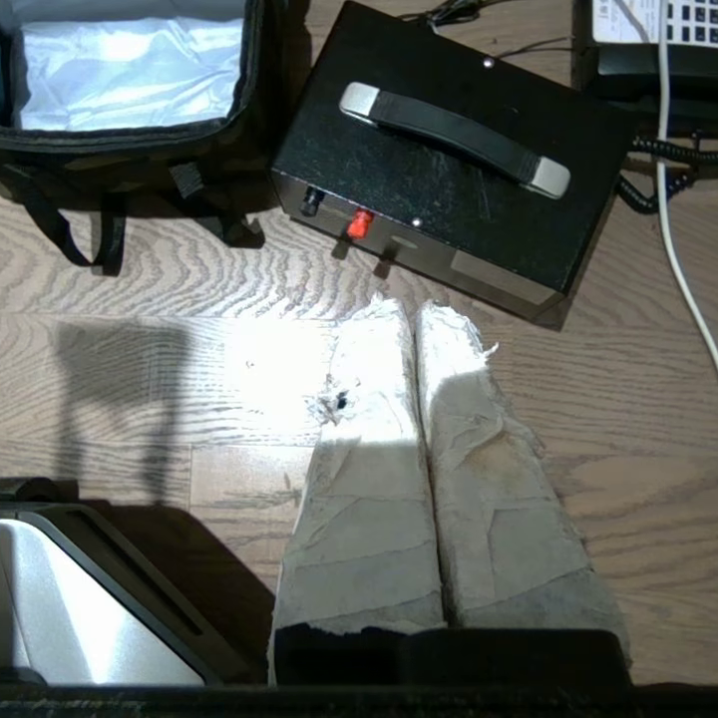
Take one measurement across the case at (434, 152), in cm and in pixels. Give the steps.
True size: about 27.6 cm
Endpoints: (302, 96), (603, 225)
Size in the image = sqrt((603 - 302)^2 + (225 - 96)^2) = 327 px
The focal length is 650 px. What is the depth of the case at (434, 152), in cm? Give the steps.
Depth = focal length * true size / size in the image = 650 * 27.6 / 327 = 54.9 cm
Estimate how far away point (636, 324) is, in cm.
66.2
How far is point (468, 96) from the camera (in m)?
0.544
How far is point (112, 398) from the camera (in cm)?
67.3
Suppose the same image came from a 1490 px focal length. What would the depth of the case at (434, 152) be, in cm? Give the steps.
Depth = focal length * true size / size in the image = 1490 * 27.6 / 327 = 125.8 cm
